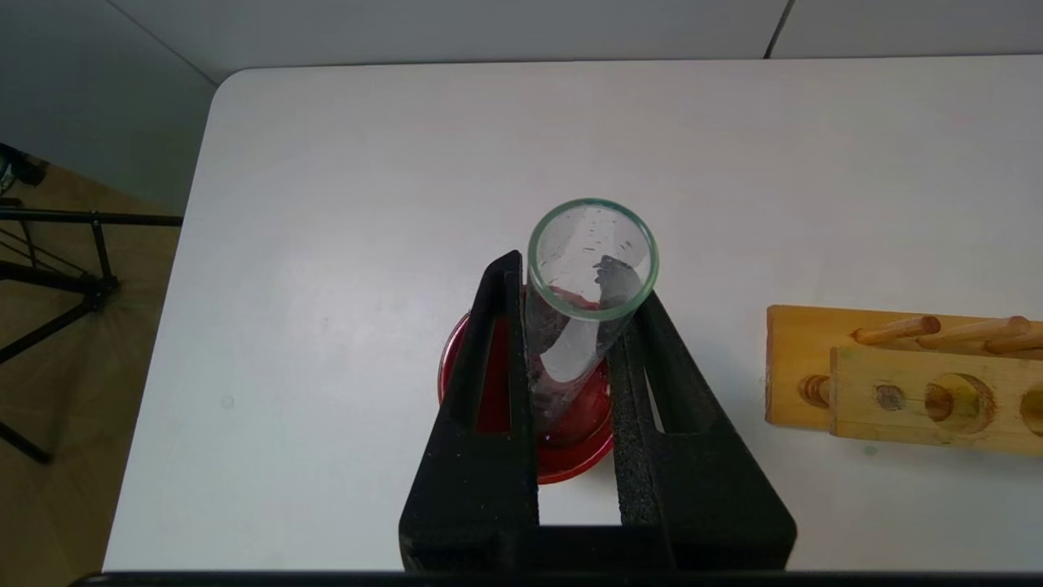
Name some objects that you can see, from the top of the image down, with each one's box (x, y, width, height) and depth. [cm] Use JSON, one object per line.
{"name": "black metal stand", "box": [0, 207, 183, 257], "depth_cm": 125.1}
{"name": "wooden test tube rack", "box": [765, 306, 278, 148], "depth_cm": 19.9}

